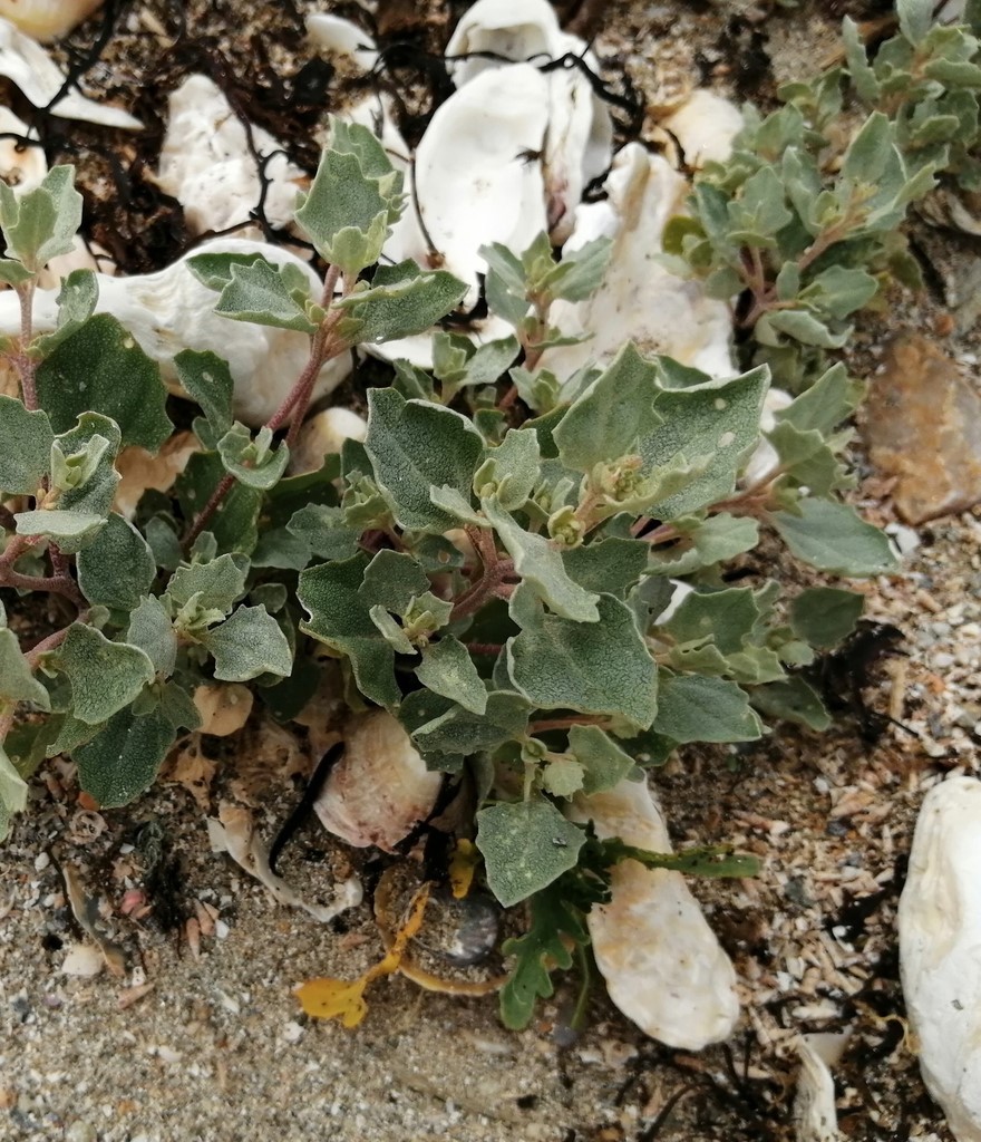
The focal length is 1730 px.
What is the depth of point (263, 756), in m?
0.458
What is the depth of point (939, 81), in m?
0.512
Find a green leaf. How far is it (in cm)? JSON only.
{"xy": [541, 954], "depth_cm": 43.4}
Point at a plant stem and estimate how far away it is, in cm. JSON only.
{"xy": [293, 396], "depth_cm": 41.5}
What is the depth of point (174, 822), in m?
0.451
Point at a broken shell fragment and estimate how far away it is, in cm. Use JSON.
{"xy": [657, 932], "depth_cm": 44.8}
